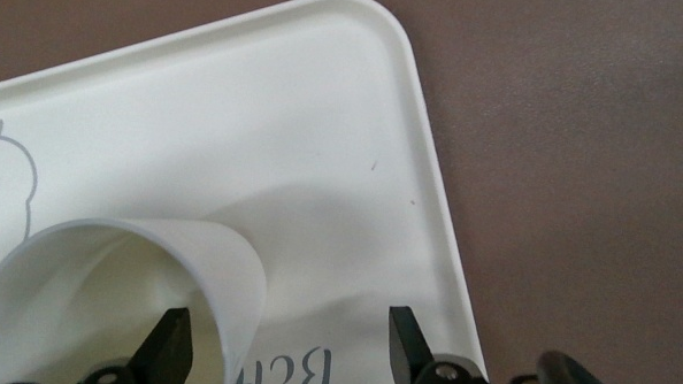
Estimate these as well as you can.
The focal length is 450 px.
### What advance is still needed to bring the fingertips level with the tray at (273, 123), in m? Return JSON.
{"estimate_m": 0.04}

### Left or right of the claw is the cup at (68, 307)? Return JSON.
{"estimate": "left"}

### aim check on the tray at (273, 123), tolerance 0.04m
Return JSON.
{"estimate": false}

